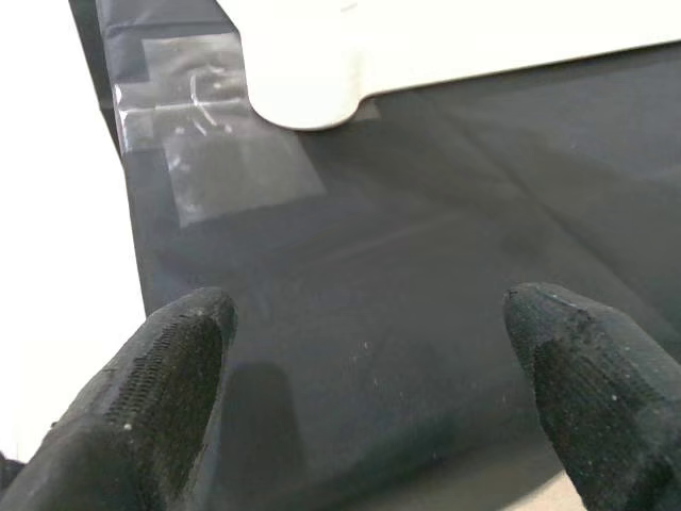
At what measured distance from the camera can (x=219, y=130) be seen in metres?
0.222

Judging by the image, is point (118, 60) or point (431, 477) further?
point (118, 60)

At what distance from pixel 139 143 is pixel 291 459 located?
6.59 inches

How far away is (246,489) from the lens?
0.119 meters

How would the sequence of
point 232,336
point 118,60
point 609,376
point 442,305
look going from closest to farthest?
point 609,376, point 232,336, point 442,305, point 118,60

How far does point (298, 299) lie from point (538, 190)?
139 mm

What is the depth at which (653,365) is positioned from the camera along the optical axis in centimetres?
6.3

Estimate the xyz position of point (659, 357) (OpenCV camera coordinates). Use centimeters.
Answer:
(4.8, 1.5, 6.5)

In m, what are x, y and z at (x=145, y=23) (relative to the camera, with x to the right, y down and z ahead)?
(-0.133, -0.155, 0.285)

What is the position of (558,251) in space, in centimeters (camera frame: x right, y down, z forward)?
(9.6, -0.2, 19.3)

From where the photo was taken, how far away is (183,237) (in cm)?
17.3

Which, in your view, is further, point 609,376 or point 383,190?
point 383,190

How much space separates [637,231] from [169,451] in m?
0.221

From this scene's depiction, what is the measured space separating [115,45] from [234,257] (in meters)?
0.194

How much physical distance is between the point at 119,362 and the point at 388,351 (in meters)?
0.097

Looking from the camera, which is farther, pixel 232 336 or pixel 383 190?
pixel 383 190

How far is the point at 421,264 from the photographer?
0.585 feet

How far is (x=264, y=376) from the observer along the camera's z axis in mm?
139

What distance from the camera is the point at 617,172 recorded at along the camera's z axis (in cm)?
23.2

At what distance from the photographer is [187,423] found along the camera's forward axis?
0.073m

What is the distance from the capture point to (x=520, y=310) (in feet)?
0.305

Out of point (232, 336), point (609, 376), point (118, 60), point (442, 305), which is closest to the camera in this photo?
point (609, 376)

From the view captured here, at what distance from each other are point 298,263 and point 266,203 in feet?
0.123
